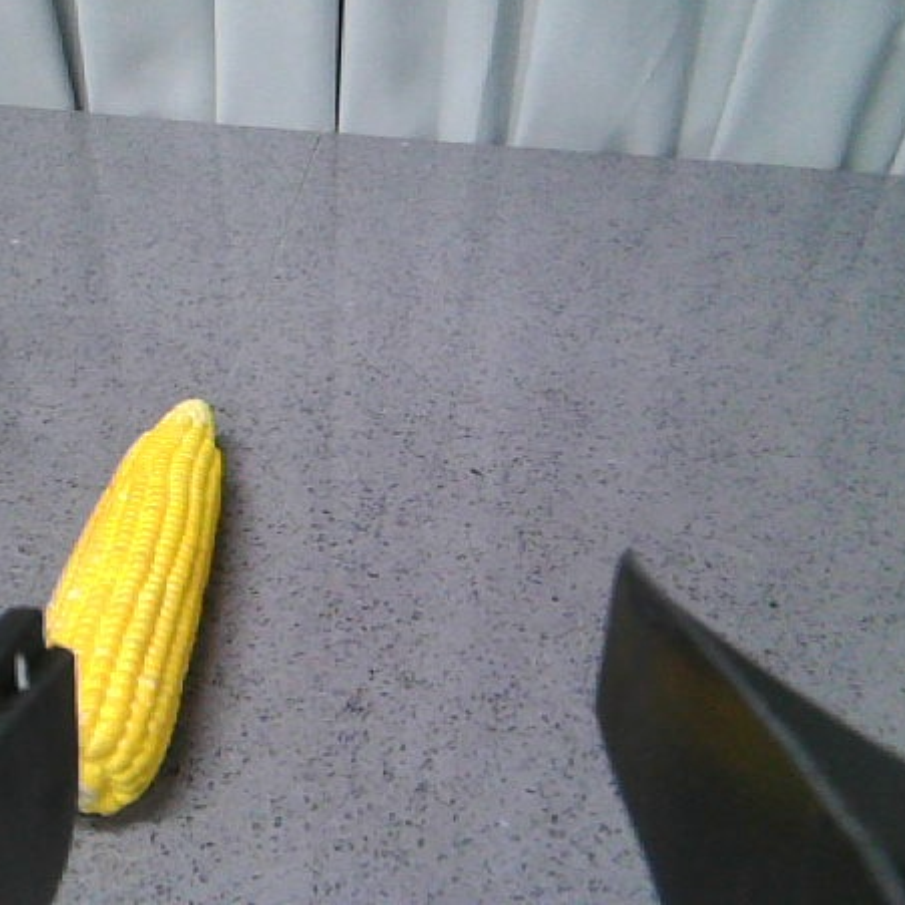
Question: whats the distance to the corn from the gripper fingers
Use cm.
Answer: 21.1

